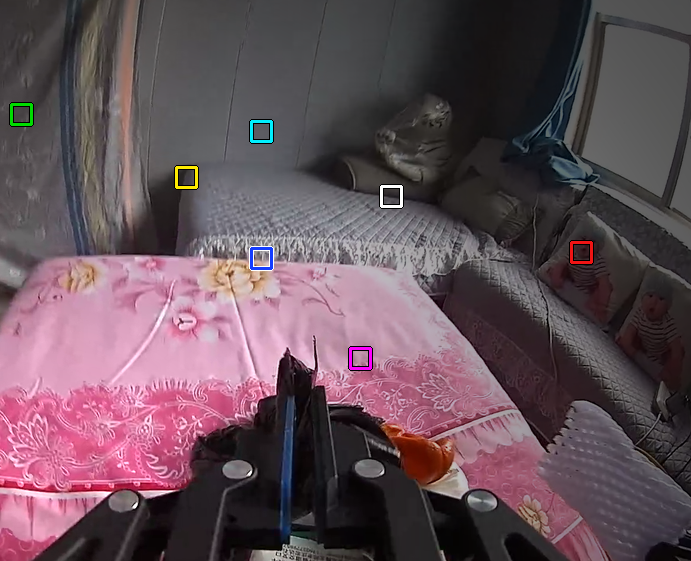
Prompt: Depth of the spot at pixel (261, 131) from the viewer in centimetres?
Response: 174.1

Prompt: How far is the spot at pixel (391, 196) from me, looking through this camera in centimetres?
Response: 188.2

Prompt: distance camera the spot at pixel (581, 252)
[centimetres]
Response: 125.9

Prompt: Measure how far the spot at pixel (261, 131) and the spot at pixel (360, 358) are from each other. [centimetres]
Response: 160.4

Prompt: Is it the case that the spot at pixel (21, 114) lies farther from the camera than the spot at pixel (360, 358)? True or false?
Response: true

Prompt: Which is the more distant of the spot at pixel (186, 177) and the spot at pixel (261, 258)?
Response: spot at pixel (186, 177)

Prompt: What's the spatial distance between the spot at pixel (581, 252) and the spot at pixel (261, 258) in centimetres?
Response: 122.3

